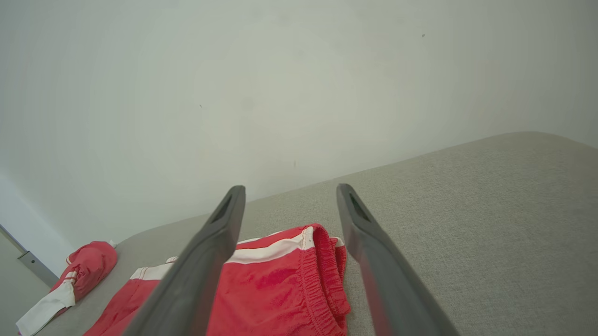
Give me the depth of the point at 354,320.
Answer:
Approximately 211 mm
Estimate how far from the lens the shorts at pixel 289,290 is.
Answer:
Approximately 221 mm
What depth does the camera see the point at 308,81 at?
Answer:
Approximately 554 mm
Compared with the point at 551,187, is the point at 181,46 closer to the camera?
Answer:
No
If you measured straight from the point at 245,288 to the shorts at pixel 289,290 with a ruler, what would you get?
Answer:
Approximately 62 mm
